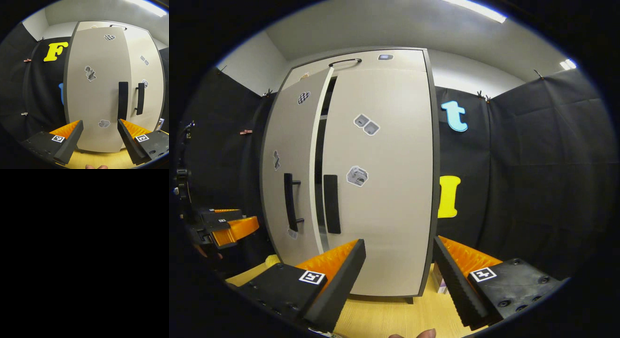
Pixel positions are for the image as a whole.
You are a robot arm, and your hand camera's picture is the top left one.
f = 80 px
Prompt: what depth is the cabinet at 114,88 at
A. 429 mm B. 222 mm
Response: B

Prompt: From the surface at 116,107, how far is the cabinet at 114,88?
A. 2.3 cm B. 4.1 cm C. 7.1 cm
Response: C

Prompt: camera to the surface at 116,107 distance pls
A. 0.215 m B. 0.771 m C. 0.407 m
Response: A

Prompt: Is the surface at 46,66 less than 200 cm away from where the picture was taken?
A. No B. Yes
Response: B

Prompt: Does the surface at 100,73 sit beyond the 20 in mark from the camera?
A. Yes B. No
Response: B

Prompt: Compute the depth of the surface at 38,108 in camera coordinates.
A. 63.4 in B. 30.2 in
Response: B

